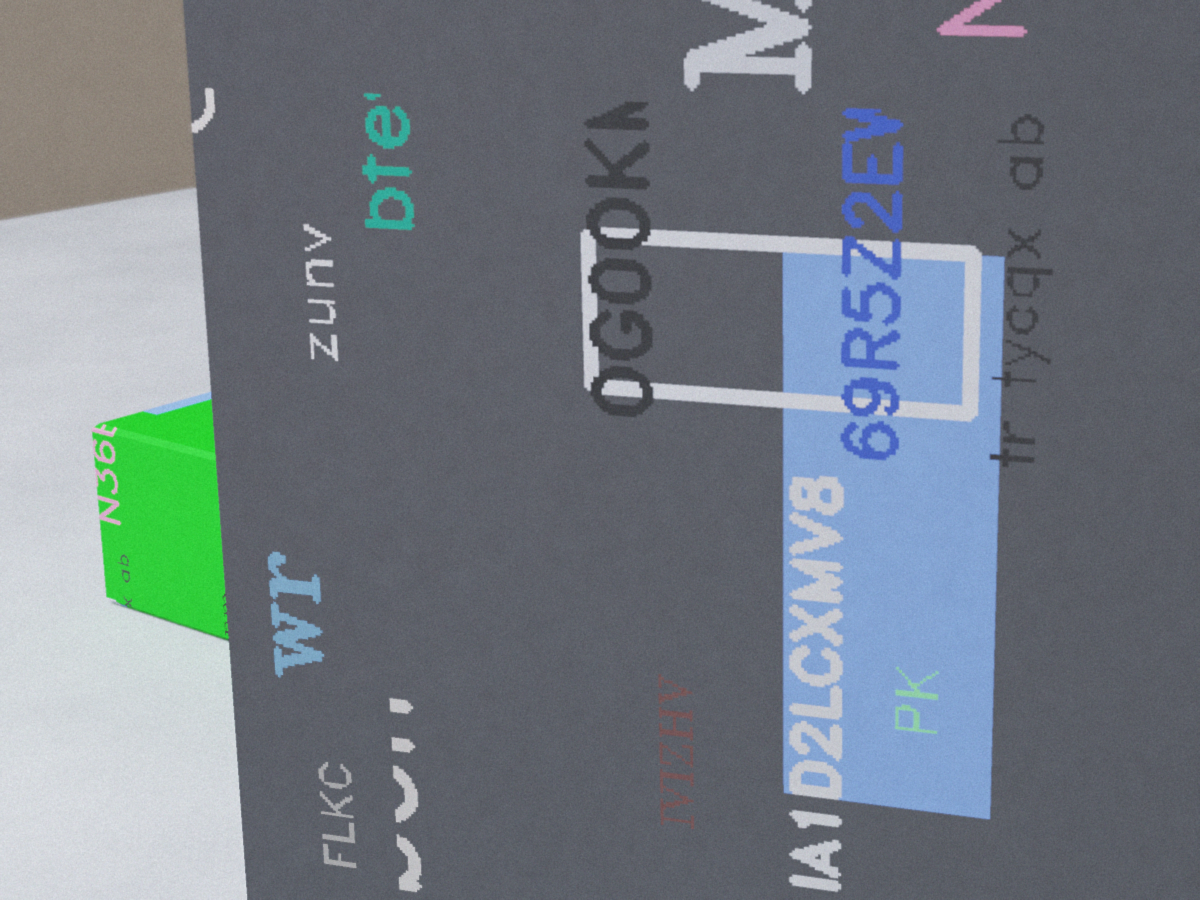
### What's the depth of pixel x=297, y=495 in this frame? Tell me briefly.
About 18.3 centimetres.

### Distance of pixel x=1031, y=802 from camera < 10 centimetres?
No

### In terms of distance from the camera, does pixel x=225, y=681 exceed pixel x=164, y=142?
No

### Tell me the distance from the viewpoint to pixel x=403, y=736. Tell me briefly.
18.6 centimetres.

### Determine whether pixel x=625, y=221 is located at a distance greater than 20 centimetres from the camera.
No

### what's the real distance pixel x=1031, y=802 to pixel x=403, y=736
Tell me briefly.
That's roughly 4.8 centimetres.

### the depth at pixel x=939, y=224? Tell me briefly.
Approximately 16.0 centimetres.

